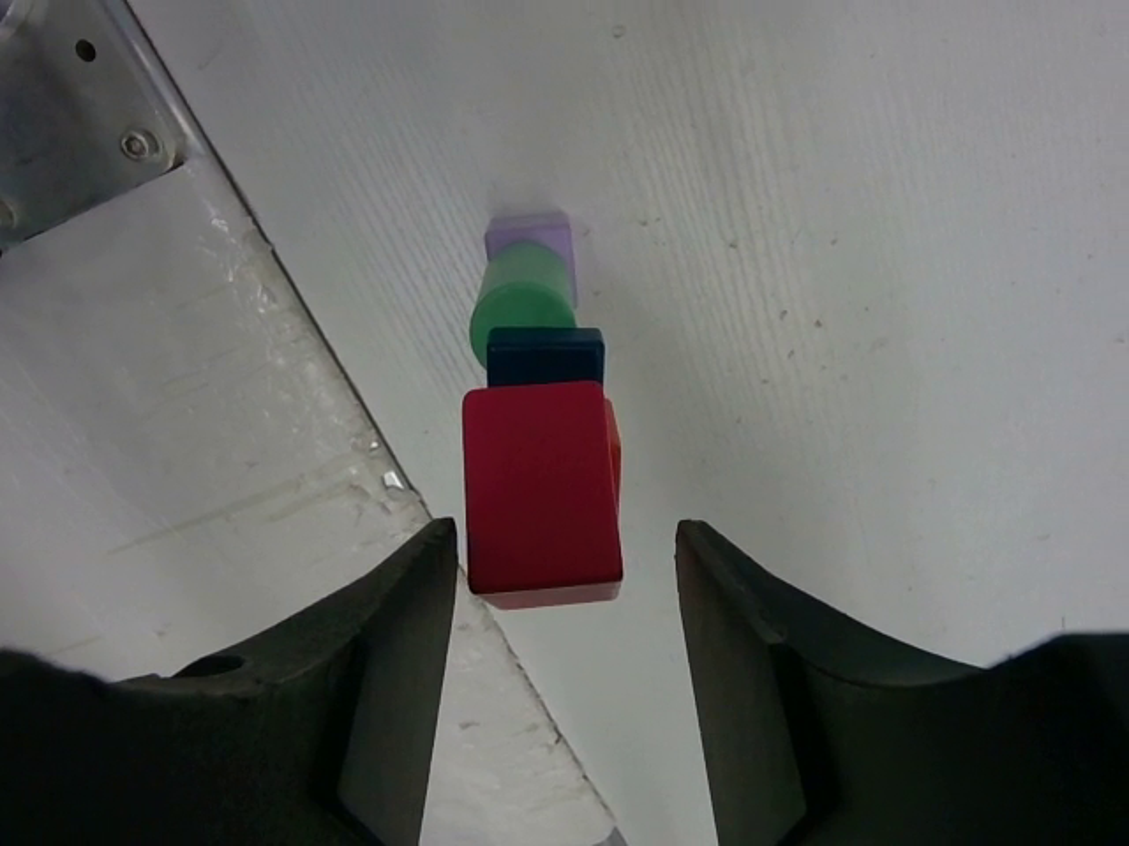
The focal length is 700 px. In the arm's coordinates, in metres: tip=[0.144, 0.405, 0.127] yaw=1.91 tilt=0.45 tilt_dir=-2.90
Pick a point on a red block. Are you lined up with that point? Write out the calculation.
Red block: at (542, 520)
Spot straight below the gripper: (571, 517)
Gap right in the picture: about -0.007 m
Gap up in the picture: about 0.008 m
Picture right, in the arm's axes = (cos(yaw), sin(yaw)) = (cos(1.91), sin(1.91)) = (-0.333, 0.943)
Picture up, in the arm's axes = (-sin(yaw), cos(yaw)) = (-0.943, -0.333)
Move = gap right * picture right + gap up * picture up = -0.007 * (-0.333, 0.943) + 0.008 * (-0.943, -0.333) = (-0.005, -0.009) m
Target = tip + move = (0.144, 0.405) + (-0.005, -0.009) = (0.139, 0.396) m
Length of the move = sqrt((-0.005)^2 + (-0.009)^2) = 0.010 m
Lined up (within 0.02 m)? 0.010 < 0.02, so yes
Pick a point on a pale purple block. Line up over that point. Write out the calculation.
Pale purple block: at (551, 230)
Spot straight below the gripper: (571, 517)
Gap right in the picture: about -0.003 m
Gap up in the picture: about 0.043 m
Picture right, in the arm's axes = (cos(yaw), sin(yaw)) = (cos(1.91), sin(1.91)) = (-0.333, 0.943)
Picture up, in the arm's axes = (-sin(yaw), cos(yaw)) = (-0.943, -0.333)
Move = gap right * picture right + gap up * picture up = -0.003 * (-0.333, 0.943) + 0.043 * (-0.943, -0.333) = (-0.040, -0.017) m
Target = tip + move = (0.144, 0.405) + (-0.040, -0.017) = (0.104, 0.388) m
Length of the move = sqrt((-0.040)^2 + (-0.017)^2) = 0.043 m
Lined up before moving (within 0.02 m)? 0.043 >= 0.02, so no
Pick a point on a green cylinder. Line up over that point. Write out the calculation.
Green cylinder: at (526, 286)
Spot straight below the gripper: (571, 517)
Gap right in the picture: about -0.010 m
Gap up in the picture: about 0.037 m
Picture right, in the arm's axes = (cos(yaw), sin(yaw)) = (cos(1.91), sin(1.91)) = (-0.333, 0.943)
Picture up, in the arm's axes = (-sin(yaw), cos(yaw)) = (-0.943, -0.333)
Move = gap right * picture right + gap up * picture up = -0.010 * (-0.333, 0.943) + 0.037 * (-0.943, -0.333) = (-0.032, -0.022) m
Target = tip + move = (0.144, 0.405) + (-0.032, -0.022) = (0.112, 0.383) m
Length of the move = sqrt((-0.032)^2 + (-0.022)^2) = 0.039 m
Lined up before moving (within 0.02 m)? 0.039 >= 0.02, so no
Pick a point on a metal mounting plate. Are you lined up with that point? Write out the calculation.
Metal mounting plate: at (89, 131)
Spot straight below the gripper: (571, 517)
Gap right in the picture: about -0.155 m
Gap up in the picture: about 0.076 m
Picture right, in the arm's axes = (cos(yaw), sin(yaw)) = (cos(1.91), sin(1.91)) = (-0.333, 0.943)
Picture up, in the arm's axes = (-sin(yaw), cos(yaw)) = (-0.943, -0.333)
Move = gap right * picture right + gap up * picture up = -0.155 * (-0.333, 0.943) + 0.076 * (-0.943, -0.333) = (-0.020, -0.171) m
Target = tip + move = (0.144, 0.405) + (-0.020, -0.171) = (0.124, 0.234) m
Length of the move = sqrt((-0.020)^2 + (-0.171)^2) = 0.172 m
Lined up (within 0.02 m)? 0.172 >= 0.02, so no
